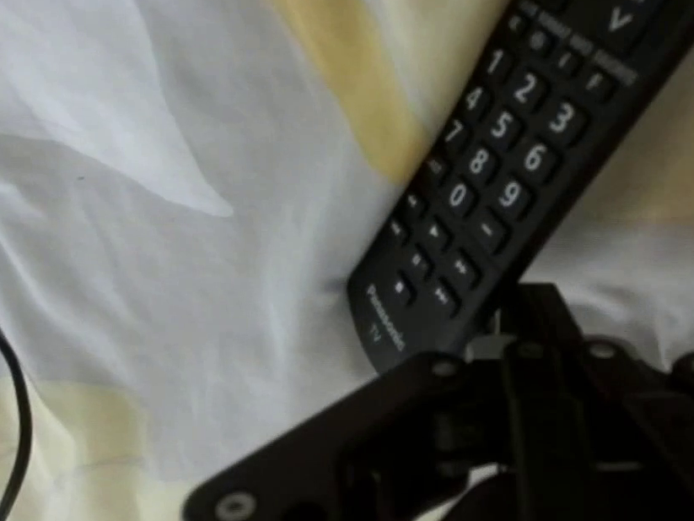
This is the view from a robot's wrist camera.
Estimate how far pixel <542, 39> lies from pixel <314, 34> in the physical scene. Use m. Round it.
Looks like 0.06 m.

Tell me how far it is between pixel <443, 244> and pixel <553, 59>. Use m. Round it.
It comes to 0.05 m.

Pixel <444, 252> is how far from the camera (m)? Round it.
0.17 m, roughly.

